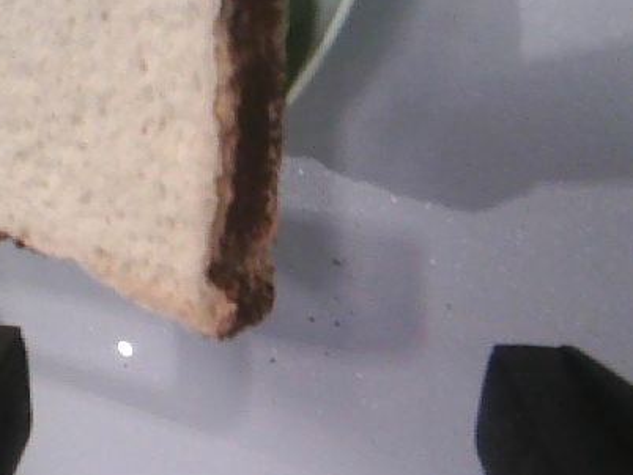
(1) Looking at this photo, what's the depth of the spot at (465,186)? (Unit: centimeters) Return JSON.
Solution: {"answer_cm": 14.9}
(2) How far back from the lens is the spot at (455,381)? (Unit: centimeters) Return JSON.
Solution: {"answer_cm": 17.3}
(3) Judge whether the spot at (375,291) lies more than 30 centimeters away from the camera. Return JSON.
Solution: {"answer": false}
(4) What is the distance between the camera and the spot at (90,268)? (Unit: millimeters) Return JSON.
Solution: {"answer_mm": 148}
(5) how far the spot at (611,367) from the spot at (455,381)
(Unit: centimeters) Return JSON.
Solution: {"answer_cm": 3.4}
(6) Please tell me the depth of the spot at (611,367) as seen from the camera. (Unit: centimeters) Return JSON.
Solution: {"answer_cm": 15.0}
